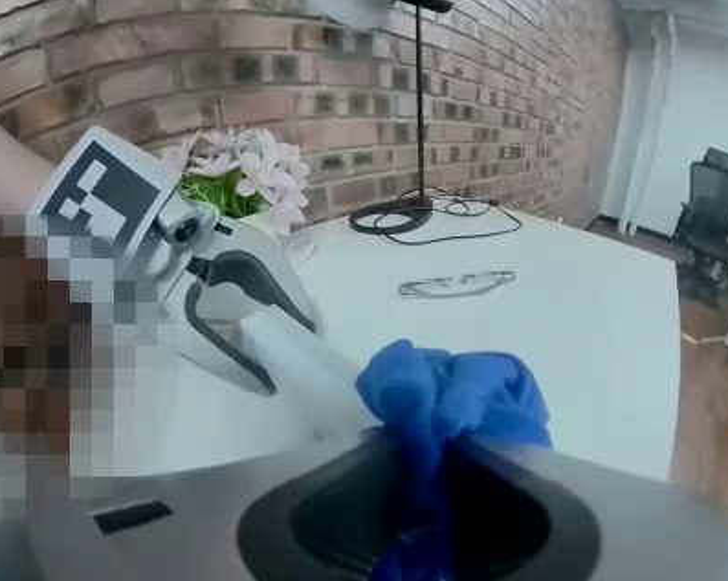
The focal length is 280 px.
Question: Estimate the camera's range to the blue cloth located at (450, 398). Give it in cm.
Answer: roughly 9.3 cm

Question: Measure the straight-line distance from the point at (191, 162) to the point at (406, 396). Give it in cm.
Answer: roughly 40.3 cm

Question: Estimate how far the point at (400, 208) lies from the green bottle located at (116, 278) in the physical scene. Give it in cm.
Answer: not in this picture

Question: Is the point at (545, 380) at a shallower depth than the point at (604, 451)? (yes/no)
Answer: no

